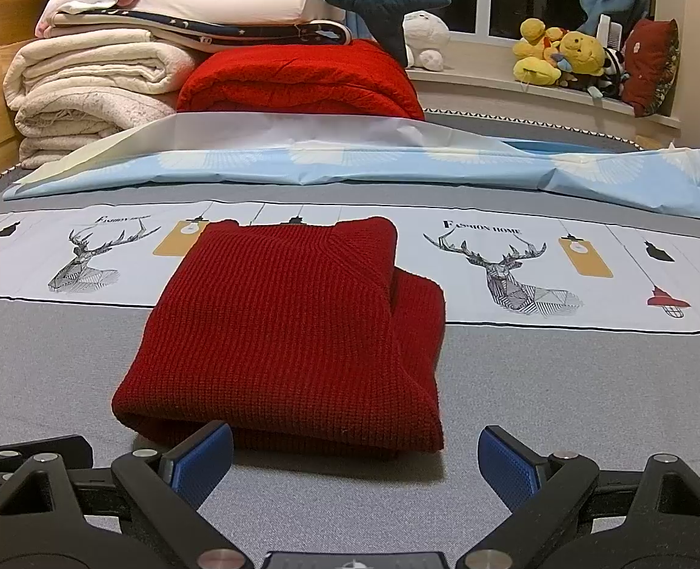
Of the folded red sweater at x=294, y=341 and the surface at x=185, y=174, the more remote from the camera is the surface at x=185, y=174.
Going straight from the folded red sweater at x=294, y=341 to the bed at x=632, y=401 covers 327 mm.
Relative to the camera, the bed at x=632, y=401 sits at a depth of 370 mm.
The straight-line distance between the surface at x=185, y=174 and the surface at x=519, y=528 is 923 mm.
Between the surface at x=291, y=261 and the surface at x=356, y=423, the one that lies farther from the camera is the surface at x=291, y=261.
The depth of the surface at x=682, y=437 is 326 mm.
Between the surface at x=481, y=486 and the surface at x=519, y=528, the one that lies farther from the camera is the surface at x=481, y=486.
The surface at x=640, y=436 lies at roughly 333 mm from the camera.
